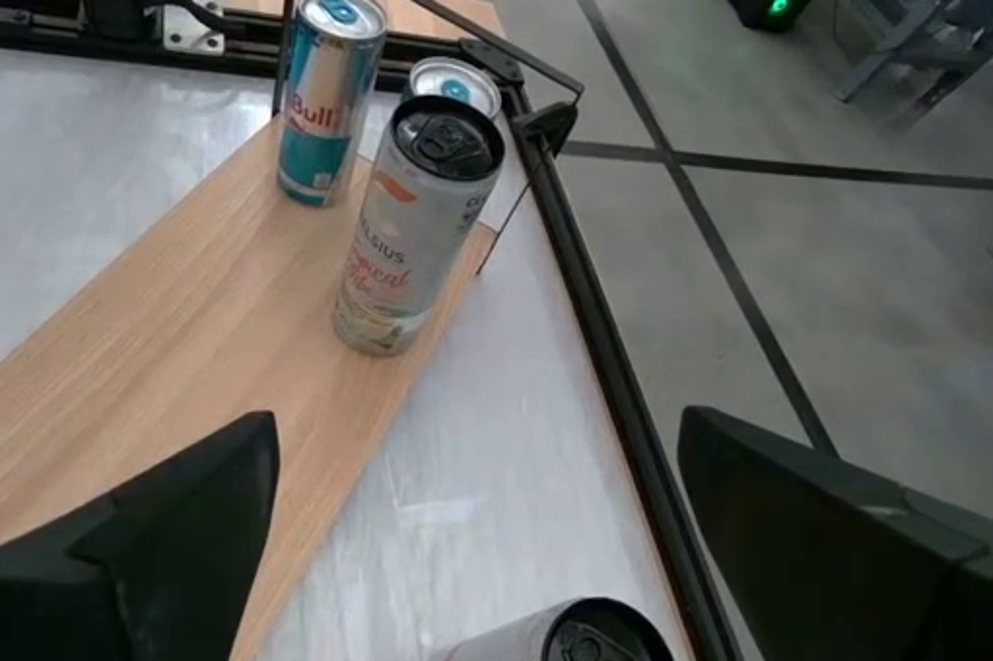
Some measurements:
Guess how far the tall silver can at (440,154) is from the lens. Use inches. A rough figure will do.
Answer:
The camera is 11in from the tall silver can at (440,154).
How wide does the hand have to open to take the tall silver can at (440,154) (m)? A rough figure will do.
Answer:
Approximately 0.05m.
